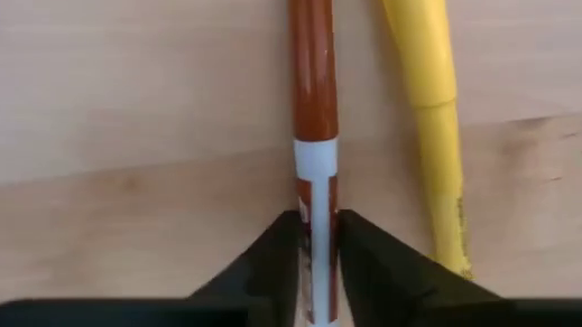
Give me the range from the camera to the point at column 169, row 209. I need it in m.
0.106 metres
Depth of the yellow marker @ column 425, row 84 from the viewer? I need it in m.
0.088 metres
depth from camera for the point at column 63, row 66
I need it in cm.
9.0 centimetres
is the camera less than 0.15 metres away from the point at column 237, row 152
yep
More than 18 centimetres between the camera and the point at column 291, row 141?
nope
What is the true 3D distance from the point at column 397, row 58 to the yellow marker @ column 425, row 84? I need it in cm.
1.1 centimetres
